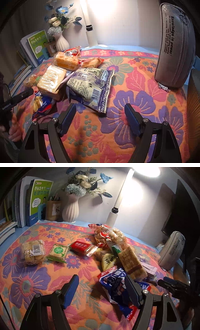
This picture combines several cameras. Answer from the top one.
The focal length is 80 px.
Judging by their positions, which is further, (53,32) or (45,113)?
(53,32)

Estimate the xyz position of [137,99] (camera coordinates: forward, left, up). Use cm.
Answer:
(14.1, -7.8, -3.2)

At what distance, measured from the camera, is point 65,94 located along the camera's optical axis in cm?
19.0

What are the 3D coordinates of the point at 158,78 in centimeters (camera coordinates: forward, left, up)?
(15.3, -15.1, 1.3)

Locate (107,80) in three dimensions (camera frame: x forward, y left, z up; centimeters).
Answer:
(17.3, -1.9, 0.8)

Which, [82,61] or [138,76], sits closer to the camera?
[138,76]

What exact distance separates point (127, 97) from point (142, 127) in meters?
0.091

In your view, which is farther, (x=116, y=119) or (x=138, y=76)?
(x=138, y=76)

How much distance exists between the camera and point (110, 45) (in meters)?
0.414

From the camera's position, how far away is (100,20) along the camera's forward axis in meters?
0.320

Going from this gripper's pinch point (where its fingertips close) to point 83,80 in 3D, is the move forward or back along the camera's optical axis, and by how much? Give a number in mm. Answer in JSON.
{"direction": "forward", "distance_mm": 23}

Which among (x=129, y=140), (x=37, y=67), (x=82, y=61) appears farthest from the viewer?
(x=37, y=67)

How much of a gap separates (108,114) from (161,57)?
0.170m

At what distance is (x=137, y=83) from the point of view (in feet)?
0.560

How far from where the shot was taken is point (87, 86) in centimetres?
14.5

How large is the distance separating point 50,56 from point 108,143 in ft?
2.150

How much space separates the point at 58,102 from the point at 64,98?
0.020 metres

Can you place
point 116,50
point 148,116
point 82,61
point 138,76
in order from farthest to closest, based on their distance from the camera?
1. point 116,50
2. point 82,61
3. point 138,76
4. point 148,116

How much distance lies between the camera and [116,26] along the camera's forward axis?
323 millimetres

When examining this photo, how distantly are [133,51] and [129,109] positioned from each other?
28.2 centimetres

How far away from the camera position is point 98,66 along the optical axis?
249 millimetres

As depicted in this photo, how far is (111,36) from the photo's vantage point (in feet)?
1.243

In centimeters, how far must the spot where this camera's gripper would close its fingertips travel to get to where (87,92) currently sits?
3.2

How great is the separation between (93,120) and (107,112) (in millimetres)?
32

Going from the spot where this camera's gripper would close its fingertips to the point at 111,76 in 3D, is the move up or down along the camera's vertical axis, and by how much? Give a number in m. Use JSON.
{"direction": "up", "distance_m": 0.054}

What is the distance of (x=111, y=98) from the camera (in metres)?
0.158

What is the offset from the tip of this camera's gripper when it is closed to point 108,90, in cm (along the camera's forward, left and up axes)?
(2.8, -1.7, 2.2)
